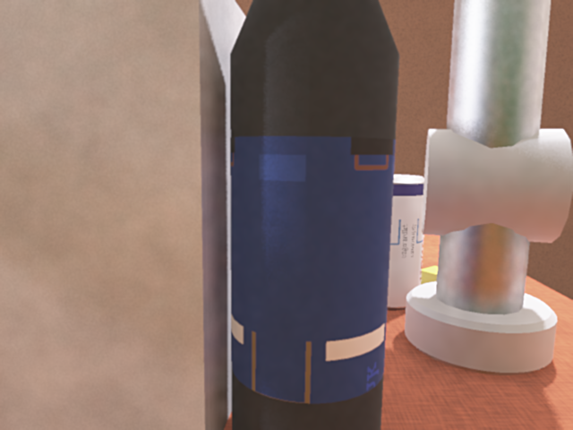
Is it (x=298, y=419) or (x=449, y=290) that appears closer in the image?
(x=298, y=419)

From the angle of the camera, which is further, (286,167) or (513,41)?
(513,41)

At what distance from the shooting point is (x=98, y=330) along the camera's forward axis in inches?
7.52

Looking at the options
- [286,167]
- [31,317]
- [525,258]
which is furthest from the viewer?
[525,258]

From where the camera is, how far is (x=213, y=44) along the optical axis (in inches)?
7.38

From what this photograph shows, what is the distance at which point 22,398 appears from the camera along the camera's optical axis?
0.657 ft

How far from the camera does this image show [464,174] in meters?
0.28

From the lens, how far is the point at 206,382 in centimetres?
19.2

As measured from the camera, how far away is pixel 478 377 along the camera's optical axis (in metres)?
0.28

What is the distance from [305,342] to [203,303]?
4.6 cm

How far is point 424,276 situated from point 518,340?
0.16 metres

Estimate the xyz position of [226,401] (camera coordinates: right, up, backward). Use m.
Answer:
(-0.032, -0.100, -0.232)

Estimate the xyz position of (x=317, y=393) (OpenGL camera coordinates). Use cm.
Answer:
(1.3, -7.5, -18.2)

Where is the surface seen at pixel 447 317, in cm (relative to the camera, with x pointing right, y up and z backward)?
(10.9, -7.0, -29.6)

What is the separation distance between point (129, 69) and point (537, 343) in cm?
28.9

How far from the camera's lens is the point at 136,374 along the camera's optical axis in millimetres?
192

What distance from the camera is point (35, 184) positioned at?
0.18 m

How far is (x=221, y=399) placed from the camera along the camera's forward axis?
0.22 meters

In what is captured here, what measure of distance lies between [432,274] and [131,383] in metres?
0.32

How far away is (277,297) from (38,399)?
0.12 meters

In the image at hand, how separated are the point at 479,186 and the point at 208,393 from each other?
0.21m

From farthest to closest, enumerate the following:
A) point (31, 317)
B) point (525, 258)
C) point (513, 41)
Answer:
1. point (525, 258)
2. point (513, 41)
3. point (31, 317)

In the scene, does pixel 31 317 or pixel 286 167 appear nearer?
pixel 286 167
